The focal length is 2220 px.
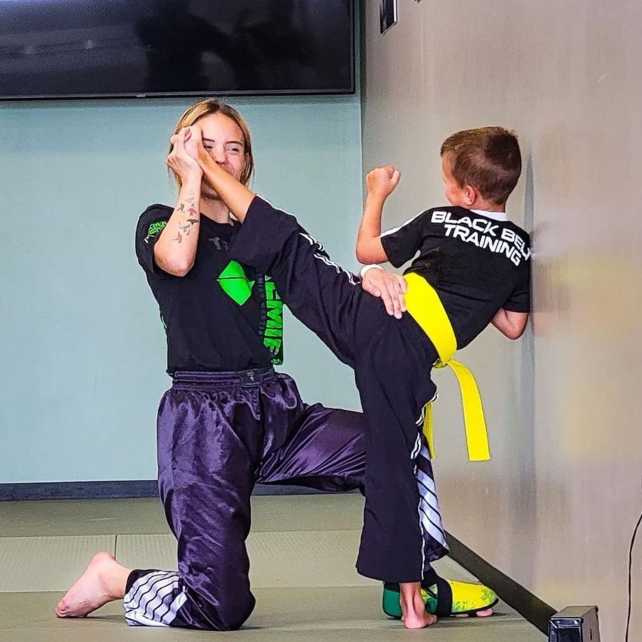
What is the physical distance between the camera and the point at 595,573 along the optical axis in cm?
388

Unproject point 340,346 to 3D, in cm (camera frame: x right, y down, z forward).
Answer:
(4, 5, 461)

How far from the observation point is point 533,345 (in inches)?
185

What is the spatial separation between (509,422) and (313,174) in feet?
14.7

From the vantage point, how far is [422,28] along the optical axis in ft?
22.4

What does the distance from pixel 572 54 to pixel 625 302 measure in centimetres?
67

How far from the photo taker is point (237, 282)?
474 centimetres

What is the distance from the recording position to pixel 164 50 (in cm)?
898

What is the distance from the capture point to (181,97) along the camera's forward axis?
29.9 ft

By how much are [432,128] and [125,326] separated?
3.12 metres

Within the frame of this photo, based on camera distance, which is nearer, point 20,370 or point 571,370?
point 571,370

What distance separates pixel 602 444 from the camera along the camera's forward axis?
12.5 ft

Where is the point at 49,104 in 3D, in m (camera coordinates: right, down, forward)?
(-1.14, -0.91, 9.35)

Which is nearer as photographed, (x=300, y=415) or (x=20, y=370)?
(x=300, y=415)

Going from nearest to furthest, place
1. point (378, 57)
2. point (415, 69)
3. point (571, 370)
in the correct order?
1. point (571, 370)
2. point (415, 69)
3. point (378, 57)

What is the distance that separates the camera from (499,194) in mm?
4676

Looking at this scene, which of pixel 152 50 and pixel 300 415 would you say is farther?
pixel 152 50

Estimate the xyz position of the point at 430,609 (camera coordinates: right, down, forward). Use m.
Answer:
(0.24, 0.62, 4.77)

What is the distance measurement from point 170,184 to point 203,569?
16.1 ft

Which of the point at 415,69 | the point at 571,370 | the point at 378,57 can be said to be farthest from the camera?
the point at 378,57

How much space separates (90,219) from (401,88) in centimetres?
220

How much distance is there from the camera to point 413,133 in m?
7.26

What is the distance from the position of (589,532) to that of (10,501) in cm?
563
